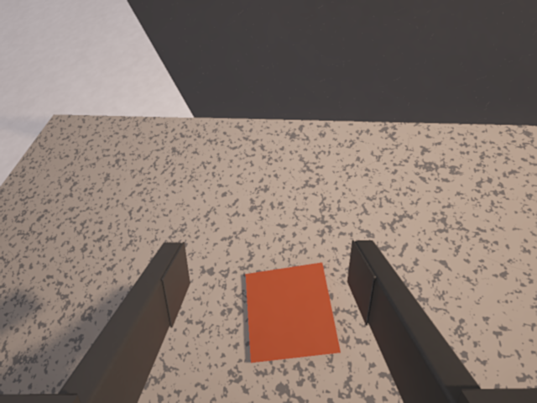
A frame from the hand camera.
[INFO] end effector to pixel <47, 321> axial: 9.8 cm
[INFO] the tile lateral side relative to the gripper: Right
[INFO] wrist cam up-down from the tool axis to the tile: 9.6 cm down
